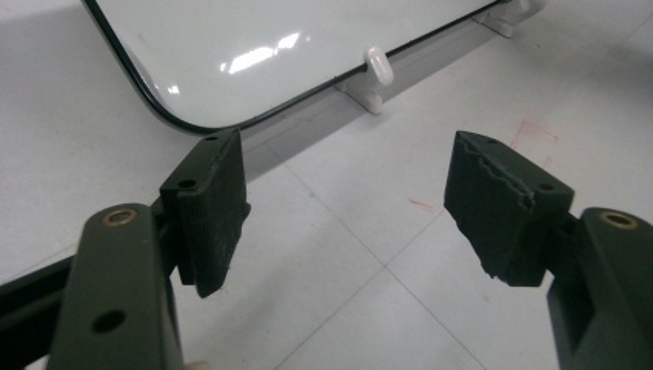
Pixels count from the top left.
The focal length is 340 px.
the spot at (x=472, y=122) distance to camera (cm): 22.1
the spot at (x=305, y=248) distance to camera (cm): 15.4
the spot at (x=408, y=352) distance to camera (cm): 13.4
